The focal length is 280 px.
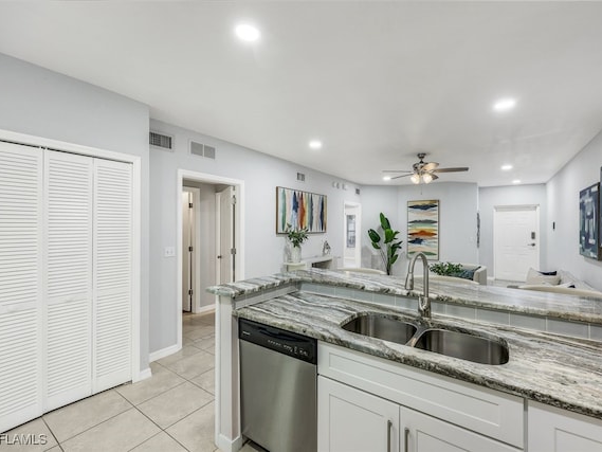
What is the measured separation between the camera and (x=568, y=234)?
14.9 ft

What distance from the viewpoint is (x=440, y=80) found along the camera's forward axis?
86.2 inches

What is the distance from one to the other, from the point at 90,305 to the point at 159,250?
88 centimetres

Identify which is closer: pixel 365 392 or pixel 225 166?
pixel 365 392

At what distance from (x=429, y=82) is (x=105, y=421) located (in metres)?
3.54

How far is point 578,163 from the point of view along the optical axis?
4056 mm

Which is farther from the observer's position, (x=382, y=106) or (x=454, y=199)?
(x=454, y=199)

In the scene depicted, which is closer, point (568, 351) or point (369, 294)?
point (568, 351)

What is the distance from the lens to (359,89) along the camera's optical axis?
7.83ft

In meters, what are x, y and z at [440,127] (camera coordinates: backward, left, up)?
(-3.20, -1.61, 1.13)

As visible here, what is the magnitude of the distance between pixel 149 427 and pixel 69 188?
1.89 meters

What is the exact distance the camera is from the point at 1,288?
2017 millimetres

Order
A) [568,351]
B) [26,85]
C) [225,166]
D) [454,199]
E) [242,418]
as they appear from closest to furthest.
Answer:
[568,351]
[242,418]
[26,85]
[225,166]
[454,199]

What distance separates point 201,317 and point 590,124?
5.61m

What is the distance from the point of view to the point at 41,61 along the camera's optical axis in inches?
83.6

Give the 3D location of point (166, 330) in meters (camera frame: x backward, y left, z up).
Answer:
(-3.22, 1.49, -1.16)

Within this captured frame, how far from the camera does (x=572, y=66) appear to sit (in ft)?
6.33

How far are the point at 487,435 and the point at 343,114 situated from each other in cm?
274

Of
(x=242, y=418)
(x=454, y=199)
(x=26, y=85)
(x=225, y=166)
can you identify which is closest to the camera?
(x=242, y=418)

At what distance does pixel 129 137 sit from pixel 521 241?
29.2ft

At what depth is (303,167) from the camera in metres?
5.42

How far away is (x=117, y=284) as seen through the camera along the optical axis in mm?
2576

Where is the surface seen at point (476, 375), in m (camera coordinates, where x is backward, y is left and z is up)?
(-1.01, -0.64, -0.55)
